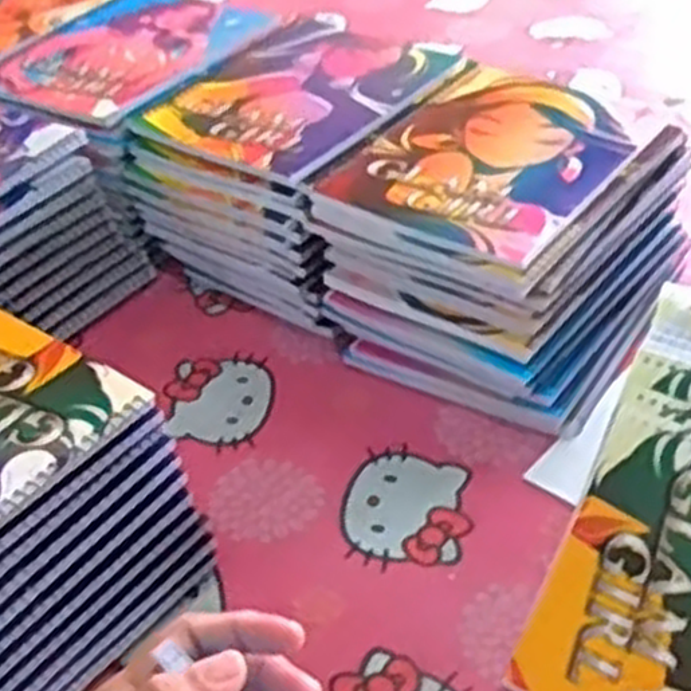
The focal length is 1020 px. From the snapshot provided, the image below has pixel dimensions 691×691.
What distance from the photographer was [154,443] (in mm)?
489

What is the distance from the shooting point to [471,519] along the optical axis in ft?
1.871

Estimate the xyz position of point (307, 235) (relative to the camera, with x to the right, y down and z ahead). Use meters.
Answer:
(-0.024, -0.069, 0.654)

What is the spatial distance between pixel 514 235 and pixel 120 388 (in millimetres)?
233

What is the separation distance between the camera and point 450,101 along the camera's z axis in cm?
70.2

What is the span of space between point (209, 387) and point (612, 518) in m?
0.293

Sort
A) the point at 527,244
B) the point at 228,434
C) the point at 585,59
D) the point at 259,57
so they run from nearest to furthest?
1. the point at 527,244
2. the point at 228,434
3. the point at 259,57
4. the point at 585,59

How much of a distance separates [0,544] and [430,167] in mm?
346

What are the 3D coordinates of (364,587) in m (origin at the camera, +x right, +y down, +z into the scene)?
(0.010, 0.129, 0.542)

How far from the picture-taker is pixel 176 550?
0.520 meters

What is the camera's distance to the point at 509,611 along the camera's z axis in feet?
1.706

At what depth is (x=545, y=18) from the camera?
43.66 inches

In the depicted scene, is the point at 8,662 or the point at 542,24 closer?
the point at 8,662

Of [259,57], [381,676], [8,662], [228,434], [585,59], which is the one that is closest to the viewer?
[8,662]

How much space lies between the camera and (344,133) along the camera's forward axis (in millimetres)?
685

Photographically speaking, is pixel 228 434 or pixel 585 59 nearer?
pixel 228 434

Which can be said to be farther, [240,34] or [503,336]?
[240,34]

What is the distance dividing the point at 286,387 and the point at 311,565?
6.08 inches

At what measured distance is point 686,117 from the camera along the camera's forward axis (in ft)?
3.026

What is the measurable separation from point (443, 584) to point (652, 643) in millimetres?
115

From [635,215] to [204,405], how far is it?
0.297 meters

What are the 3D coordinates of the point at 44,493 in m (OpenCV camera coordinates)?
(-0.129, 0.064, 0.439)

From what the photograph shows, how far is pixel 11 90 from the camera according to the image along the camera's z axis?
77.8 cm
